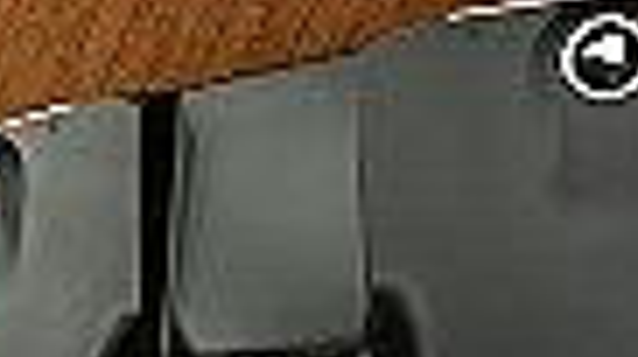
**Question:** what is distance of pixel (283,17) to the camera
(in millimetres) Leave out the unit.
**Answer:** 779

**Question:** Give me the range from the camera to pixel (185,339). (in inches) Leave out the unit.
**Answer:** 19.9

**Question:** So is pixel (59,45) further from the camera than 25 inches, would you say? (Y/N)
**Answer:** Y

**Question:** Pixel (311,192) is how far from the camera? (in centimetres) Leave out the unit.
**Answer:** 49.7

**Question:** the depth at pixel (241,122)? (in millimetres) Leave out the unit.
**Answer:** 536

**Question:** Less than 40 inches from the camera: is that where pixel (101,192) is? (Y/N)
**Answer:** Y

